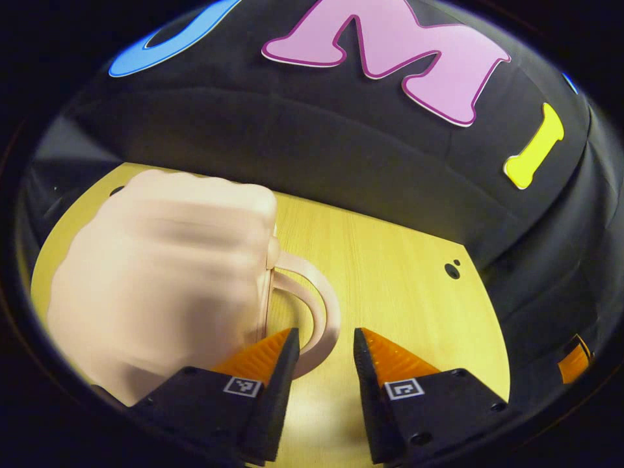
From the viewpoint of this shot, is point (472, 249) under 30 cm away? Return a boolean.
False

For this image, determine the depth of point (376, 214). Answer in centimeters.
48.4 cm

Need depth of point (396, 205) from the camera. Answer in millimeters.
445 mm

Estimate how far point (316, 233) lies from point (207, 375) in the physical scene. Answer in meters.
0.376 m

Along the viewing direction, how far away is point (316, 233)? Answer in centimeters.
42.9 cm

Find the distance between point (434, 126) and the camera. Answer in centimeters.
26.0 cm

